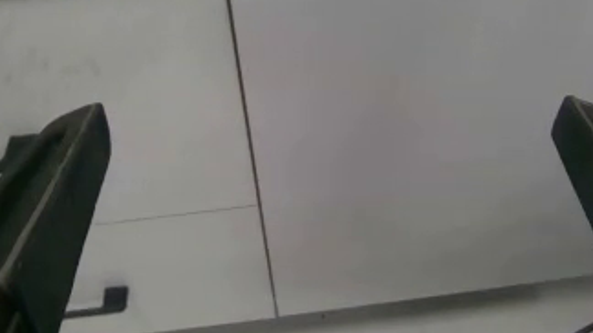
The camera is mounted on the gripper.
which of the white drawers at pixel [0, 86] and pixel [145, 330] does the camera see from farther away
Pixel [145, 330].
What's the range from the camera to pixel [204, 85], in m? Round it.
Approximately 0.36 m.
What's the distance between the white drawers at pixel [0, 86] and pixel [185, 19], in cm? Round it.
Approximately 12 cm.
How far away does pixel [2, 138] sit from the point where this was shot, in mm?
Approximately 378 mm.
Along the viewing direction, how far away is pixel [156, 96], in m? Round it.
Approximately 0.37 m.
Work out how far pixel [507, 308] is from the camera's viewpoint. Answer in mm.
Approximately 746 mm.
